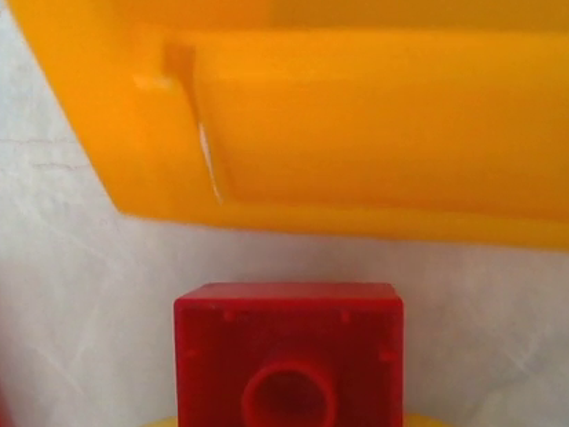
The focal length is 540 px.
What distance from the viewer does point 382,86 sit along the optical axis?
0.172ft

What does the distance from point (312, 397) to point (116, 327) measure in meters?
0.045

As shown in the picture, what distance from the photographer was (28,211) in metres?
0.108

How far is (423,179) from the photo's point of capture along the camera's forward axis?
0.199ft

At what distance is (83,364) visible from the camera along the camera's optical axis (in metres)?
0.106

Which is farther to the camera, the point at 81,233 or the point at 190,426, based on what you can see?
the point at 81,233

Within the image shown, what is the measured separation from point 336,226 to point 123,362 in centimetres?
5.9

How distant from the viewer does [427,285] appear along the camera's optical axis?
95 mm

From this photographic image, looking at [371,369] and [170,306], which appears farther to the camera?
[170,306]

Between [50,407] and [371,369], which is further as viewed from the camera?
[50,407]

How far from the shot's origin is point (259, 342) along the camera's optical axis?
0.080 meters

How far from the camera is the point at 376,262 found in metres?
0.096

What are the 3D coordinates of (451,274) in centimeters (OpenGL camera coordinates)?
(2.9, -1.1, -9.4)

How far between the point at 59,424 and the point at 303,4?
0.093 meters

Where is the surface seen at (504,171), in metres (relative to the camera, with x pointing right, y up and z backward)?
(0.023, 0.004, -0.058)

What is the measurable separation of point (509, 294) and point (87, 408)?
8.3 centimetres

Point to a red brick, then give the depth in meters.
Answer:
(288, 419), 0.077 meters

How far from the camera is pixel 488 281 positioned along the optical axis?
0.306ft
